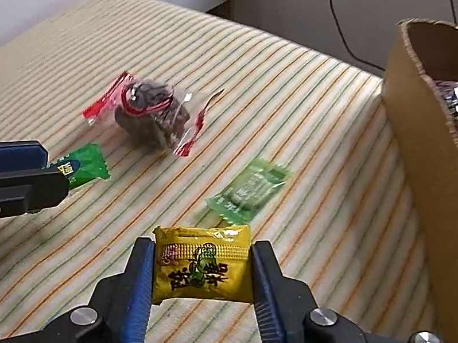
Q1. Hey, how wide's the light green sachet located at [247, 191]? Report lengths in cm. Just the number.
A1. 2.2

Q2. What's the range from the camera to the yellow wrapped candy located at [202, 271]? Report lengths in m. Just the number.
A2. 0.105

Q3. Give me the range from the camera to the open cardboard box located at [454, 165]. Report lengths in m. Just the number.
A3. 0.123

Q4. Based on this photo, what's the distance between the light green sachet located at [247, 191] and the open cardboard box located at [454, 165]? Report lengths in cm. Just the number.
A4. 10.5

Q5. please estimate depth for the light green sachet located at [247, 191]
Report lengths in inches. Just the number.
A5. 7.2

